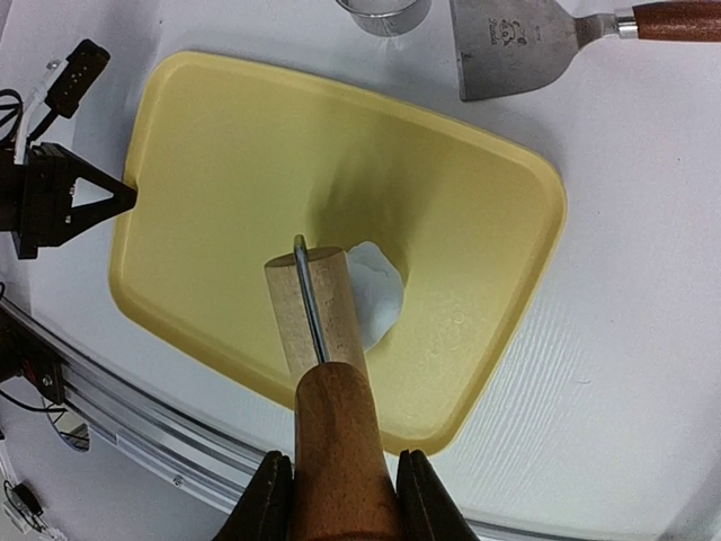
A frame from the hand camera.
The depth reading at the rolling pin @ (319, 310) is seventeen centimetres.
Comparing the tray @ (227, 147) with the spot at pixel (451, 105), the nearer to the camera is the spot at pixel (451, 105).
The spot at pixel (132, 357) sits thirty-two centimetres from the camera.
